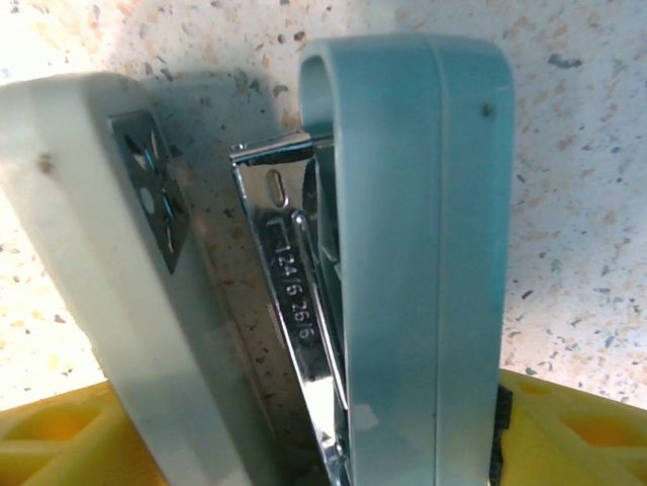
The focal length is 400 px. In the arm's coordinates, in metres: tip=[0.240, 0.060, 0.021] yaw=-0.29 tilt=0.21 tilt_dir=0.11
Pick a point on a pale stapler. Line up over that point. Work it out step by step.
Pale stapler: pixel (425, 253)
Where the gripper would land: (328, 387)
Error right in the image ≈ 0.010 m
Error up in the image ≈ 0.044 m
Image right, in the arm's axes = (cos(yaw), sin(yaw)) = (cos(-0.29), sin(-0.29)) = (0.958, -0.286)
Image up, in the arm's axes = (-sin(yaw), cos(yaw)) = (0.286, 0.958)
Move = error right · image right + error up · image up = 0.010 · (0.958, -0.286) + 0.044 · (0.286, 0.958) = (0.022, 0.039) m
New position = tip + move = (0.240, 0.060) + (0.022, 0.039) = (0.262, 0.099) m
Distance to move = √(0.022² + 0.039²) = 0.045 m
Lined up to begin with (within 0.02 m)? 0.045 ≥ 0.02, so no
